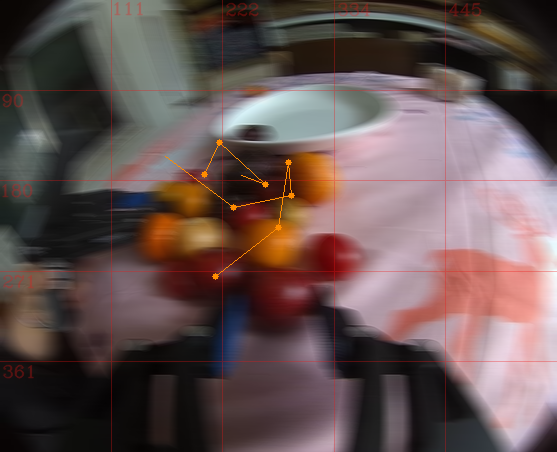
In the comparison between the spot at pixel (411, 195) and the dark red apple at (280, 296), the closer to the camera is the dark red apple at (280, 296).
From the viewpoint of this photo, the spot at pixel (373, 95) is two hundred sixty-three millimetres away.
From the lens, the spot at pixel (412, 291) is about one hundred thirteen millimetres away.
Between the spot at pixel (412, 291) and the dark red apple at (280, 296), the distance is eighty-four millimetres.
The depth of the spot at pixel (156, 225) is one hundred fifty-one millimetres.
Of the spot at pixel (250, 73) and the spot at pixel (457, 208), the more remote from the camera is the spot at pixel (250, 73).
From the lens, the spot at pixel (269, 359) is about one hundred six millimetres away.
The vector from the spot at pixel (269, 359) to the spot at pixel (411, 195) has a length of one hundred seventy-three millimetres.
